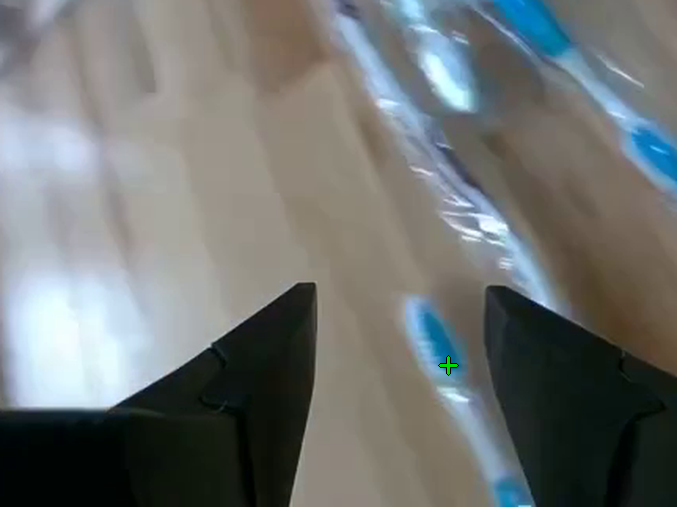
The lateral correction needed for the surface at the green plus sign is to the right.
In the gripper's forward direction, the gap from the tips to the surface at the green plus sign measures 5.8 cm.
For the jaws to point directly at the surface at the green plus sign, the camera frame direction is down.
